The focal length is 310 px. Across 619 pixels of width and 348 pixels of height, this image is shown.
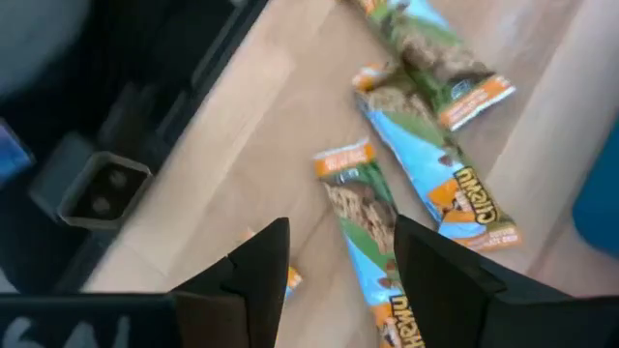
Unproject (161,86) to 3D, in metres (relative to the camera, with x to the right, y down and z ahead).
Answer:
(-0.113, -0.067, 0.234)

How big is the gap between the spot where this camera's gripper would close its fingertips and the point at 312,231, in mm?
95

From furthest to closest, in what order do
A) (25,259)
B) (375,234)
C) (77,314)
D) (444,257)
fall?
(25,259)
(375,234)
(444,257)
(77,314)

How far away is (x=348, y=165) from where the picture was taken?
0.656ft

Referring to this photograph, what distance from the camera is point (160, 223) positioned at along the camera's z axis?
22.0 cm

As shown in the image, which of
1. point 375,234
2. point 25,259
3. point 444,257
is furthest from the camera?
point 25,259

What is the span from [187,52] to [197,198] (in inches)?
4.51

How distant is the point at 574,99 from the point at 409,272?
0.598ft

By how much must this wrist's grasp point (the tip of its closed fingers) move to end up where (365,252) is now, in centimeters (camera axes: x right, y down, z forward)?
(2.1, 2.7, 7.6)

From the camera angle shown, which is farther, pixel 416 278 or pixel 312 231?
pixel 312 231

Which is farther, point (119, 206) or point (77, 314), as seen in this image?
point (119, 206)

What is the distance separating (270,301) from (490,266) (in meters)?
0.052

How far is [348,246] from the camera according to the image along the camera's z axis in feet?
0.627

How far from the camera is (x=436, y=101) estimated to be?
7.67 inches

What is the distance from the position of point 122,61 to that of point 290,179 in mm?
167

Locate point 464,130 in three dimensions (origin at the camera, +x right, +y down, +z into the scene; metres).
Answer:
(0.097, -0.029, 0.198)

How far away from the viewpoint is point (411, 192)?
19.4 cm

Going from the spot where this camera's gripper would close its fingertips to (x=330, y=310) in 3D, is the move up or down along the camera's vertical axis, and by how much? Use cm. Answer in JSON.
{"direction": "down", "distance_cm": 6.4}

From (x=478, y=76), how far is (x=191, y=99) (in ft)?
0.644

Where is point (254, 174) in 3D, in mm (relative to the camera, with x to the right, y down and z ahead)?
(-39, -1, 216)

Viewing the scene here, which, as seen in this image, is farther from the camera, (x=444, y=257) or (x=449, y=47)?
(x=449, y=47)

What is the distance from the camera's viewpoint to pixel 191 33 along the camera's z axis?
246mm

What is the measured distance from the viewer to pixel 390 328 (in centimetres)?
17.8

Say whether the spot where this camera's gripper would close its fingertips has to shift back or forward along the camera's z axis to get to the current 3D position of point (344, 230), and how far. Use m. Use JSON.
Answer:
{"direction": "forward", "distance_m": 0.083}

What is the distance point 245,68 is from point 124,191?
11.9 centimetres

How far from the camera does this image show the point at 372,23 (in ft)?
0.713

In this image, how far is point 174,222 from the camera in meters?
0.218
